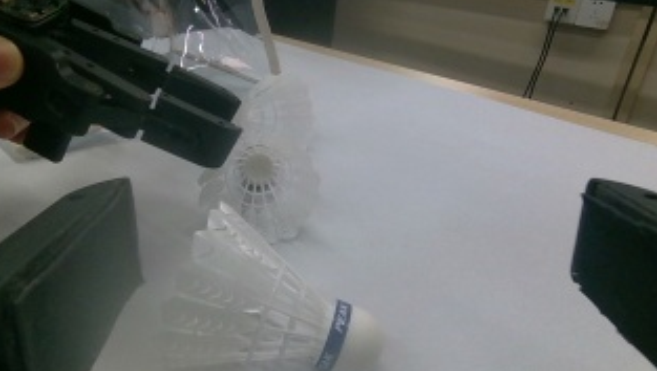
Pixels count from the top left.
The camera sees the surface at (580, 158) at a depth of 0.36 metres.
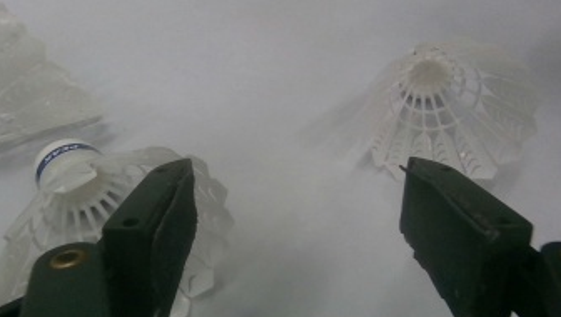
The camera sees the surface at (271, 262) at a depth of 0.13 metres.
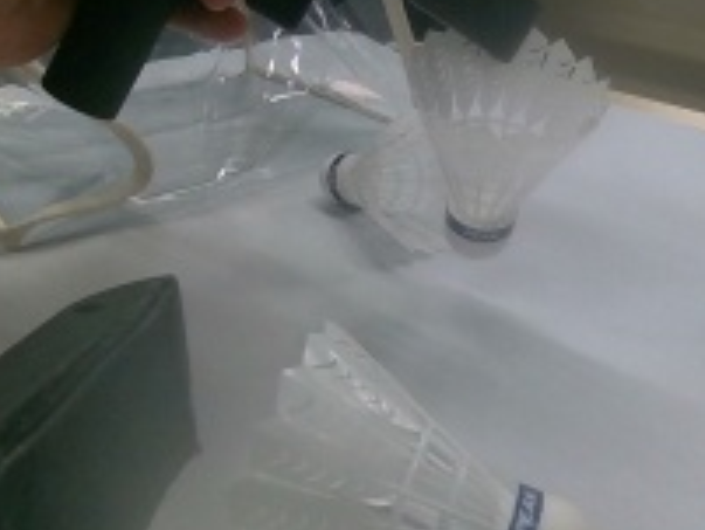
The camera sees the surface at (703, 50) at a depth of 1.58 metres.
